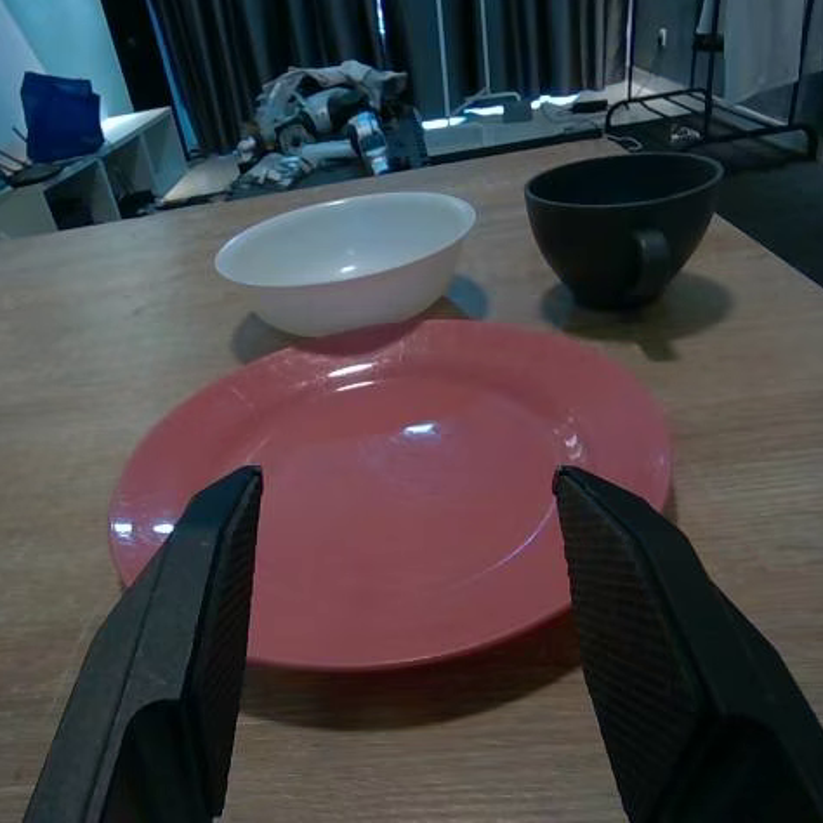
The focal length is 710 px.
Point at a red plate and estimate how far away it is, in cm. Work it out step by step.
Position in the image: (400, 485)
Edge pixels: (112, 553), (669, 445)
Size in the image = √((669 - 112)² + (553 - 445)²) = 567 px
Real size ≈ 20.3 cm
Distance = focal length × real size / size in the image = 710 × 20.3 / 567 = 25.4 cm
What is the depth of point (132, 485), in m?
0.290
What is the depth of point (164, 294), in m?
0.540
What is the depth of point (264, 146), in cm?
183.7
